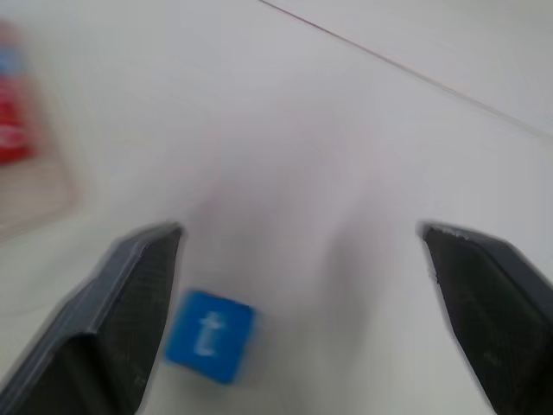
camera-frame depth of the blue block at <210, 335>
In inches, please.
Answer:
About 5.0in
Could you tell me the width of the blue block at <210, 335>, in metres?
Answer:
About 0.028m
